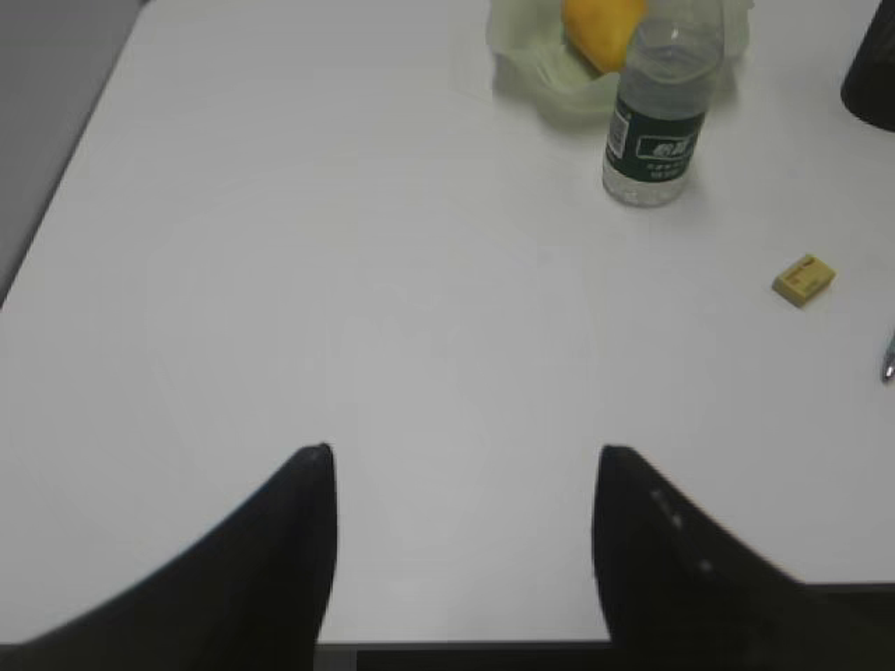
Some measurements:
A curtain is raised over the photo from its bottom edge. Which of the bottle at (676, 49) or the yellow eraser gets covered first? the yellow eraser
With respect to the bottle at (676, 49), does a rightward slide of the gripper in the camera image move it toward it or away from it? toward it
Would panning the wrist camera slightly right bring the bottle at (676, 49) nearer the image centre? yes
